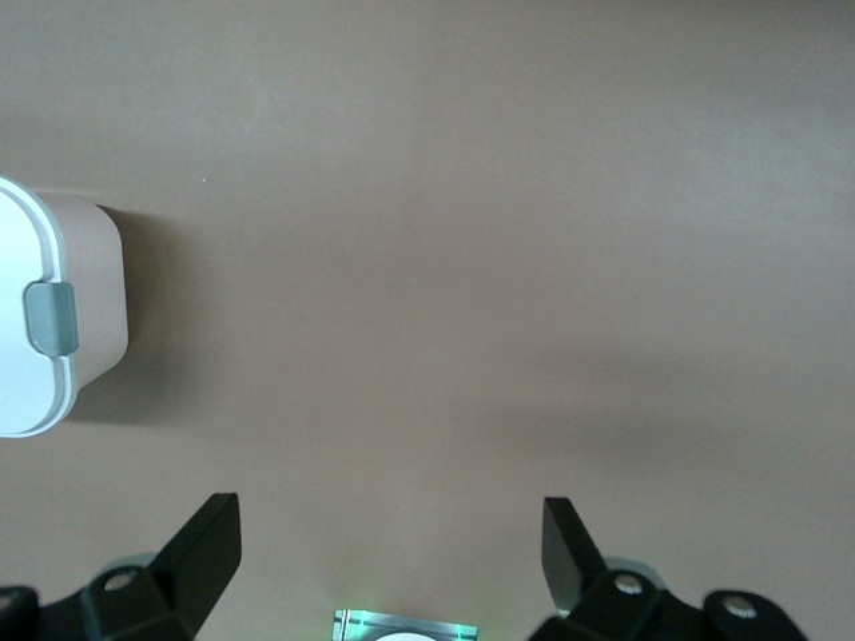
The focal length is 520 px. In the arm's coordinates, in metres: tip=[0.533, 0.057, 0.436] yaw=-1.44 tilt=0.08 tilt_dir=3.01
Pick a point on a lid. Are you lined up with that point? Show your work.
Lid: at (36, 297)
Spot straight below the gripper: (425, 299)
Error right in the picture ≈ -0.322 m
Error up in the picture ≈ 0.031 m
Picture right, in the arm's axes = (cos(yaw), sin(yaw)) = (cos(-1.44), sin(-1.44)) = (0.130, -0.991)
Picture up, in the arm's axes = (-sin(yaw), cos(yaw)) = (0.991, 0.130)
Move = error right × picture right + error up × picture up = -0.322 × (0.130, -0.991) + 0.031 × (0.991, 0.130) = (-0.011, 0.323) m
New position = tip + move = (0.533, 0.057) + (-0.011, 0.323) = (0.522, 0.380) m
Length of the move = √((-0.011)² + 0.323²) = 0.323 m
Lined up (within 0.02 m)? 0.323 ≥ 0.02, so no
